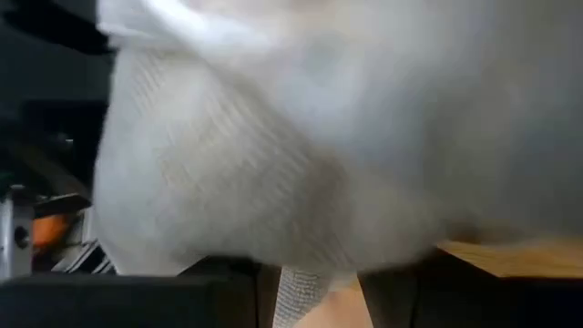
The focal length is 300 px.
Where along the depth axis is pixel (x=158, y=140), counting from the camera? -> Approx. 77 mm.
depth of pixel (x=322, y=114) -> Approx. 67 mm.
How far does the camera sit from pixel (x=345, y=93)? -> Approx. 66 mm.
